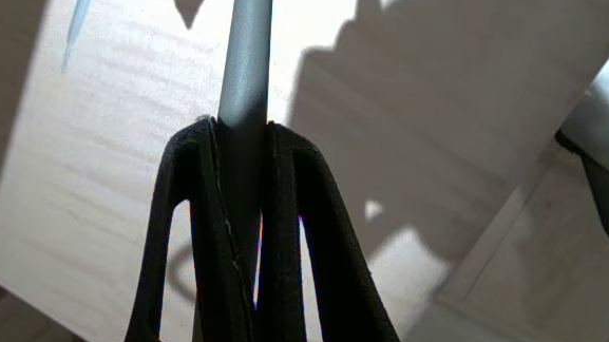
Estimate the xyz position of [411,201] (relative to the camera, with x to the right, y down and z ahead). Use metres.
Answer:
(0.040, 0.012, 0.279)

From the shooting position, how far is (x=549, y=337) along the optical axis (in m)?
1.10

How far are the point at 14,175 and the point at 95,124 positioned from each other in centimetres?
5.8

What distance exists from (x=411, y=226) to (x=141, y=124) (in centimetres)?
12.0

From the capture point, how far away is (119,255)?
12.57 inches

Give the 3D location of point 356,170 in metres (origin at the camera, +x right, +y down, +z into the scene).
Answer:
(0.019, 0.000, 0.280)

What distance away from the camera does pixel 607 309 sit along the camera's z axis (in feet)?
3.48

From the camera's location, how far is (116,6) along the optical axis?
276mm

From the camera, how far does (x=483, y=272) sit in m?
1.08

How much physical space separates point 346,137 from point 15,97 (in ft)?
0.50

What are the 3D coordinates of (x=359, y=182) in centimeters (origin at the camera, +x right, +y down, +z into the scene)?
(2.0, 0.4, 28.1)

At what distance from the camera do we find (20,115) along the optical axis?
30.5cm

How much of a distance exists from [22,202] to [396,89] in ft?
0.61

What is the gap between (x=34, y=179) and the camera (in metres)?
0.32

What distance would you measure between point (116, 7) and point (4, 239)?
14.1 centimetres

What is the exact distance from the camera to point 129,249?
31.7 centimetres

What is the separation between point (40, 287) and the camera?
1.110 ft

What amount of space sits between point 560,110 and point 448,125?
0.127 ft
